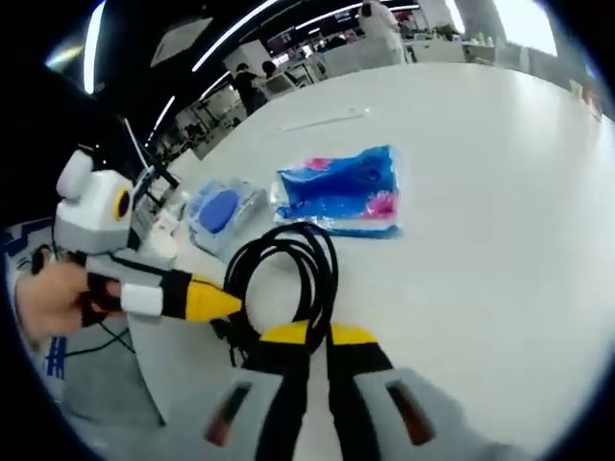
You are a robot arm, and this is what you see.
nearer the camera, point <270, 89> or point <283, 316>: point <283, 316>
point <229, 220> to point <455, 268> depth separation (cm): 15.4
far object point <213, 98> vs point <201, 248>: point <213, 98>
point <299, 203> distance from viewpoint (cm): 22.0
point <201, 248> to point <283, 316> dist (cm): 19.6
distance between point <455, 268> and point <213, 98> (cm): 581.7
